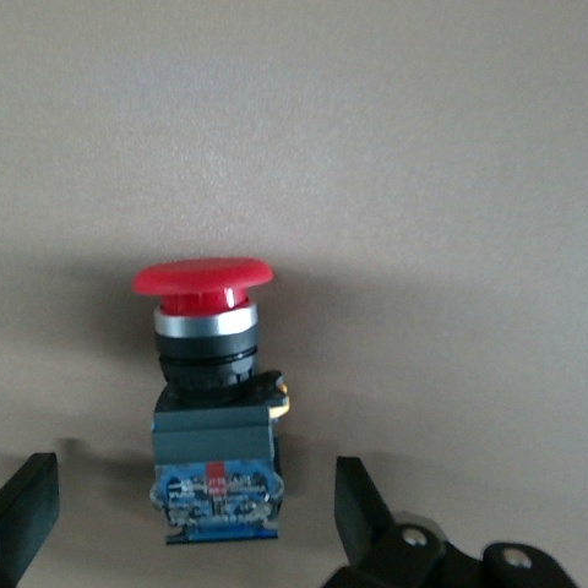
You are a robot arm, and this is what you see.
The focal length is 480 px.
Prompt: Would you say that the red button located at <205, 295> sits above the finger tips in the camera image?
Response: Yes.

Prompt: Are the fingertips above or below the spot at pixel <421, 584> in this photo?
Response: Above.

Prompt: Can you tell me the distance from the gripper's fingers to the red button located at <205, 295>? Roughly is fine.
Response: ~7 cm.

